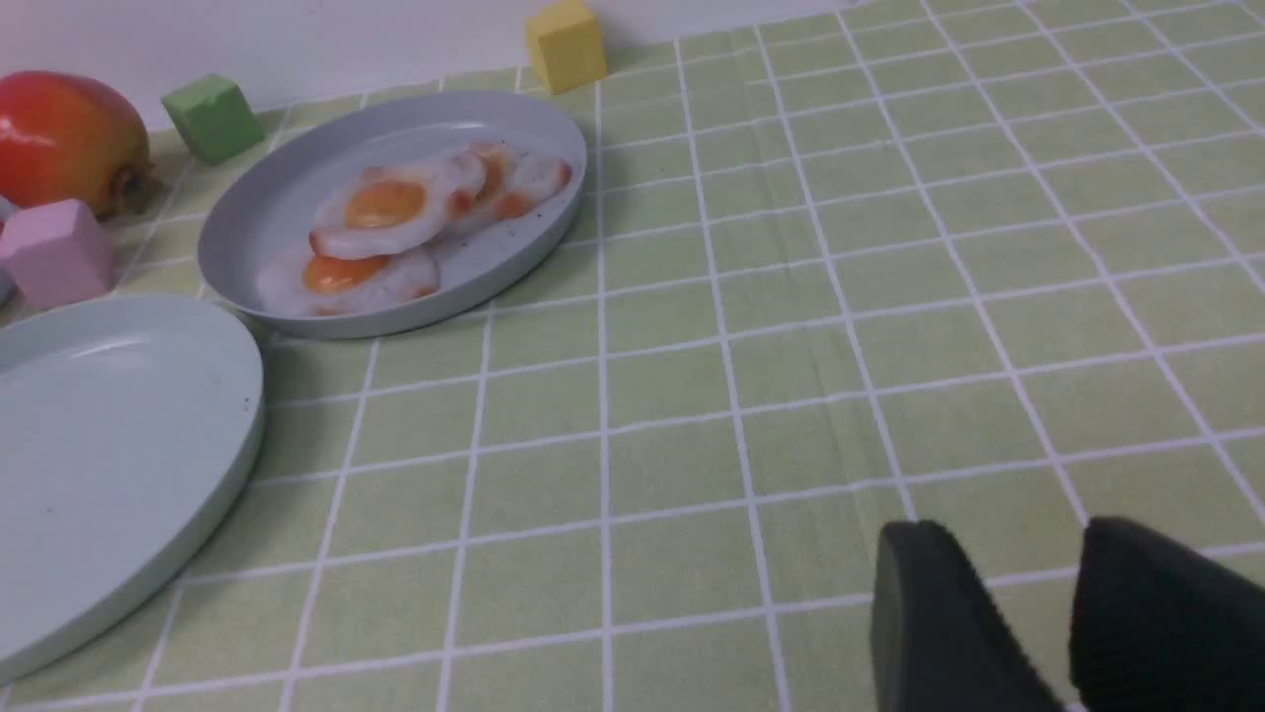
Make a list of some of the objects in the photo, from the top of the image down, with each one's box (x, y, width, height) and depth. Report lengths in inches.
yellow block: [527, 0, 80, 94], 19.6 in
red yellow fruit: [0, 70, 160, 150], 17.4 in
green block: [162, 74, 102, 91], 19.9 in
gray plate: [198, 92, 389, 247], 18.2 in
fried egg: [448, 142, 123, 92], 17.1 in
fried egg: [309, 146, 178, 114], 16.3 in
pink block: [0, 200, 112, 110], 16.5 in
fried egg: [256, 242, 183, 74], 16.0 in
white plate: [0, 296, 263, 388], 14.2 in

